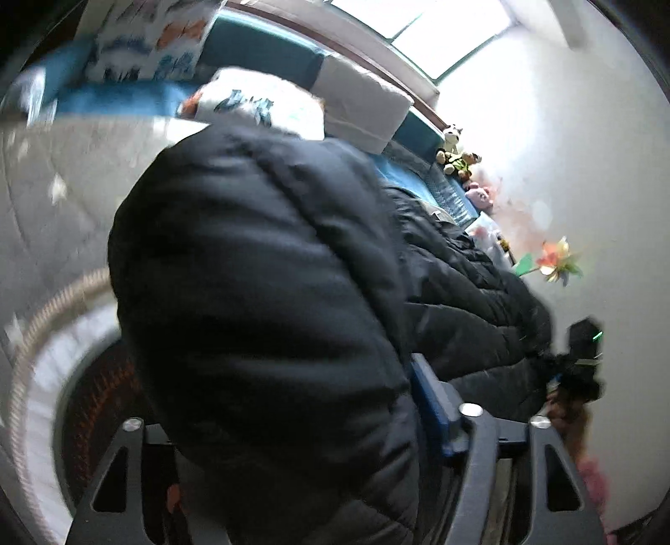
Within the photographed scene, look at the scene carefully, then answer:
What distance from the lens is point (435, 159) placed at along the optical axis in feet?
5.70

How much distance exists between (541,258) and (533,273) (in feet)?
0.48

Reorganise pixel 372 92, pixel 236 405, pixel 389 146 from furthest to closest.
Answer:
pixel 389 146, pixel 372 92, pixel 236 405

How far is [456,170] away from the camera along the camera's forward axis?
5.285 feet

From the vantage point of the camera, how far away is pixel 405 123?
142.3cm

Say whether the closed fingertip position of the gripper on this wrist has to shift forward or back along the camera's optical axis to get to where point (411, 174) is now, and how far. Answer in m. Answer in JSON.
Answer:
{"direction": "forward", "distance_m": 1.541}

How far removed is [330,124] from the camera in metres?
1.22

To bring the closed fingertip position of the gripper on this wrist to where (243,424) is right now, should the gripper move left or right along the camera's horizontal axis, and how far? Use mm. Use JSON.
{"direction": "left", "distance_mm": 23}

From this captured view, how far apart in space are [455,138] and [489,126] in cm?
33.7

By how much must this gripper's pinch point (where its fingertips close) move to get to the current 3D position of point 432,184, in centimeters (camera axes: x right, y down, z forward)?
(70.5, -81.8, 159.2)

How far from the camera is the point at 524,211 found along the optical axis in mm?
1338

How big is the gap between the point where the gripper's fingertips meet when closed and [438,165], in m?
1.98

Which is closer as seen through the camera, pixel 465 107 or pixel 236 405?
pixel 236 405

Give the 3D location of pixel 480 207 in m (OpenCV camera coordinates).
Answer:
(0.984, -0.567, 1.521)

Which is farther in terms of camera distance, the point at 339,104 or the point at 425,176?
the point at 425,176

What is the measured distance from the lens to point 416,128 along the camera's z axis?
1.47 meters

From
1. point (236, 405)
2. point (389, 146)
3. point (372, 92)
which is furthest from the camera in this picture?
point (389, 146)

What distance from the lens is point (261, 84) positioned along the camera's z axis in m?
0.80

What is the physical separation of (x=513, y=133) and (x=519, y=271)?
3.570 feet

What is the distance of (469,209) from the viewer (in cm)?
148.7

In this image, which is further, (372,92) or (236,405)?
(372,92)

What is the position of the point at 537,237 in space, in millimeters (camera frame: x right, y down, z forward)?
(1264, -336, 1261)

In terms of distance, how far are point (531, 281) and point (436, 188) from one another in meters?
0.93

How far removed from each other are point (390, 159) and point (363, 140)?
0.31m

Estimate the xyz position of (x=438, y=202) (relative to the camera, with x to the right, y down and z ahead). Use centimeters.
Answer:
(72.1, -62.7, 168.4)

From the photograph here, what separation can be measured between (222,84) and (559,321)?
2.05 meters

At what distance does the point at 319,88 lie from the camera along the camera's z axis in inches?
41.43
